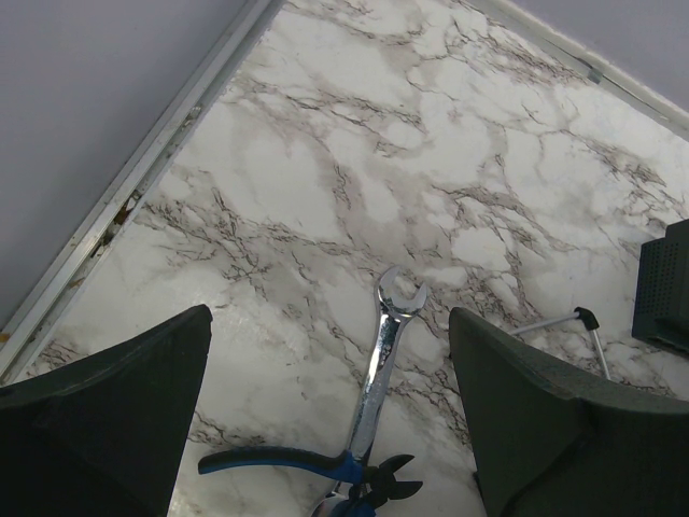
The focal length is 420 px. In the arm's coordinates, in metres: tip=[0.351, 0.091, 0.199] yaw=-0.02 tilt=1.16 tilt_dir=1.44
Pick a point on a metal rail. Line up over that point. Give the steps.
Metal rail: at (140, 178)
Spot straight below the gripper: (278, 352)
Gap right in the image ≈ -0.118 m
Gap up in the image ≈ 0.139 m
Image right, in the arm's axes = (cos(yaw), sin(yaw)) = (cos(-0.02), sin(-0.02)) = (1.000, -0.020)
Image up, in the arm's axes = (-sin(yaw), cos(yaw)) = (0.020, 1.000)
Move = gap right × image right + gap up × image up = -0.118 × (1.000, -0.020) + 0.139 × (0.020, 1.000) = (-0.115, 0.141) m
Goal = tip + move = (0.351, 0.091) + (-0.115, 0.141) = (0.236, 0.232) m
Distance to move = √((-0.115)² + 0.141²) = 0.182 m
Lined up to begin with (within 0.02 m)? 0.182 ≥ 0.02, so no
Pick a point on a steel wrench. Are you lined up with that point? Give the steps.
Steel wrench: at (382, 367)
Spot straight below the gripper: (278, 352)
Gap right in the image ≈ 0.081 m
Gap up in the image ≈ -0.010 m
Image right, in the arm's axes = (cos(yaw), sin(yaw)) = (cos(-0.02), sin(-0.02)) = (1.000, -0.020)
Image up, in the arm's axes = (-sin(yaw), cos(yaw)) = (0.020, 1.000)
Move = gap right × image right + gap up × image up = 0.081 × (1.000, -0.020) + (-0.010) × (0.020, 1.000) = (0.081, -0.012) m
Goal = tip + move = (0.351, 0.091) + (0.081, -0.012) = (0.432, 0.079) m
Distance to move = √(0.081² + (-0.012)²) = 0.082 m
Lined up (within 0.02 m)? 0.082 ≥ 0.02, so no
